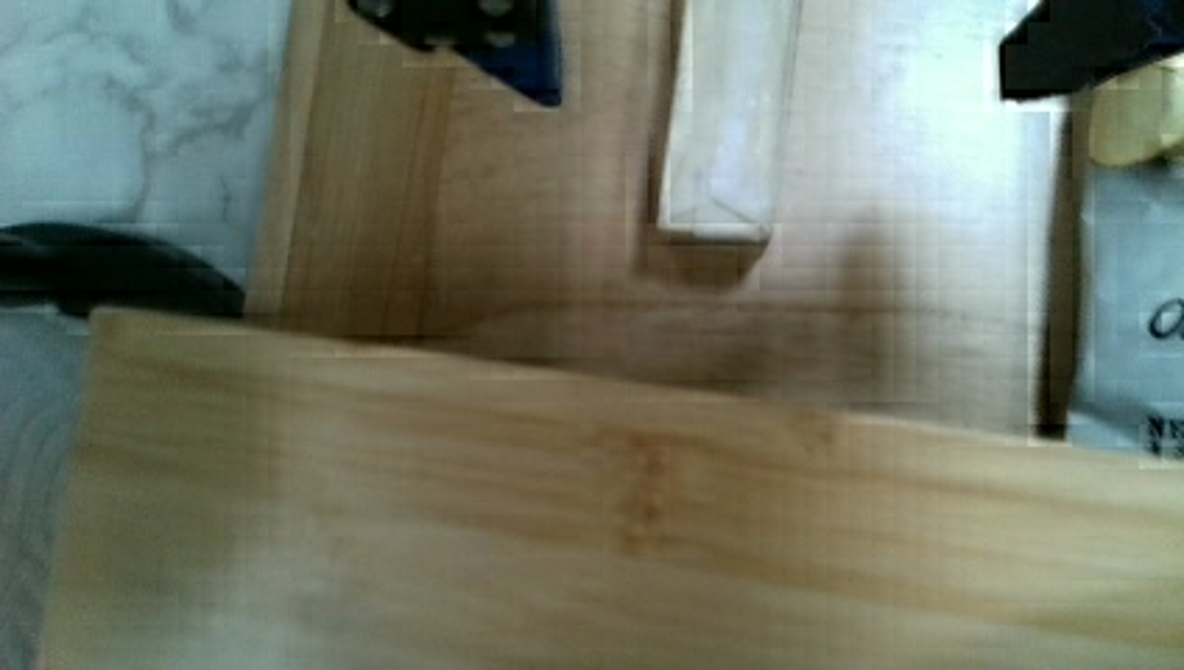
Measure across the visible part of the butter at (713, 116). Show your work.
Real size ≈ 2.8 cm
Edge pixels: (671, 112), (777, 124)
Apparent size = √((777 − 671)² + (124 − 112)²) = 107 px
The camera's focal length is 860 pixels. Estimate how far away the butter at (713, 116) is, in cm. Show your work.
Depth = focal length × real size / apparent size = 860 × 2.8 / 107 = 22.5 cm
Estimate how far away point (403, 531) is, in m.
0.16
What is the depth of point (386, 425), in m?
0.17
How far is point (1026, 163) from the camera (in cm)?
24.8
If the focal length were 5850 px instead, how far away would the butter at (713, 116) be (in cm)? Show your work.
Depth = focal length × real size / apparent size = 5850 × 2.8 / 107 = 153.1 cm
